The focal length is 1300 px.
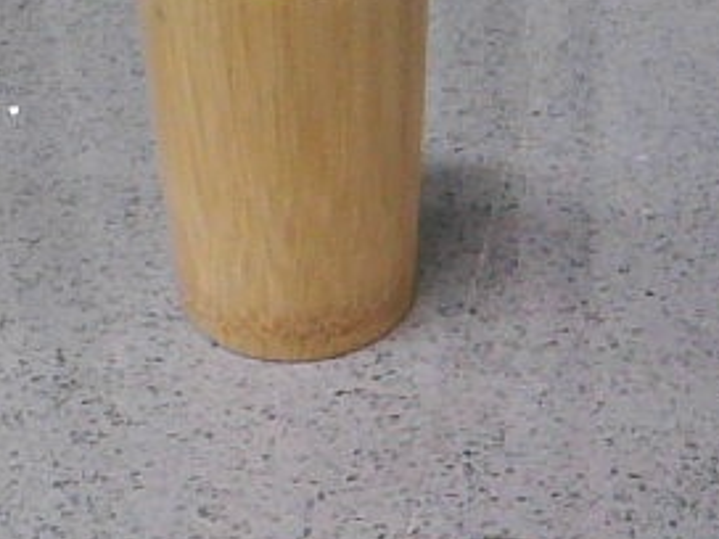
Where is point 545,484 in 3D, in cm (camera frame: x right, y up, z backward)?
(5.4, -6.2, -37.1)

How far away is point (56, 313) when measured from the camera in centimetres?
42.5

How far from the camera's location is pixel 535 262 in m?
0.448

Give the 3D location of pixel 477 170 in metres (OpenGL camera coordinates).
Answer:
(0.045, 0.038, -0.491)

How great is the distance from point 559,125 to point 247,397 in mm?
190

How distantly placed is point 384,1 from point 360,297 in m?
0.100

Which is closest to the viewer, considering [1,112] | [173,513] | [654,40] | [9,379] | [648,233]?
[173,513]

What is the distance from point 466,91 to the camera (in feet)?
1.748

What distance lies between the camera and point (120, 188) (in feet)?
1.568

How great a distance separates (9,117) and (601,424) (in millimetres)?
261

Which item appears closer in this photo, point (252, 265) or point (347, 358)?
point (252, 265)

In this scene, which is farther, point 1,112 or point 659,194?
point 1,112

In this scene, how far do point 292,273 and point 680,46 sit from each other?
0.260m

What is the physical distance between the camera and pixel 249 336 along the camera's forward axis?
0.403 metres

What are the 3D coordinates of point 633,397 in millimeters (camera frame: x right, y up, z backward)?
(85, -40, -398)

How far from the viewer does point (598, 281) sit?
0.441 metres

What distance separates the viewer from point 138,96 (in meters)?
0.524

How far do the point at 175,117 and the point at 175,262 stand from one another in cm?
6.8

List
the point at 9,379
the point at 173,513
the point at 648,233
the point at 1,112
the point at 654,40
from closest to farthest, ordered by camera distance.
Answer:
the point at 173,513
the point at 9,379
the point at 648,233
the point at 1,112
the point at 654,40

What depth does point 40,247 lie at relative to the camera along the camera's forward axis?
45.1cm

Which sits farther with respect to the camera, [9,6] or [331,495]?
[9,6]

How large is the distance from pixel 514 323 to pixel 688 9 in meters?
0.235

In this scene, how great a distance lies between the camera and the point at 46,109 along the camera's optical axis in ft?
1.694
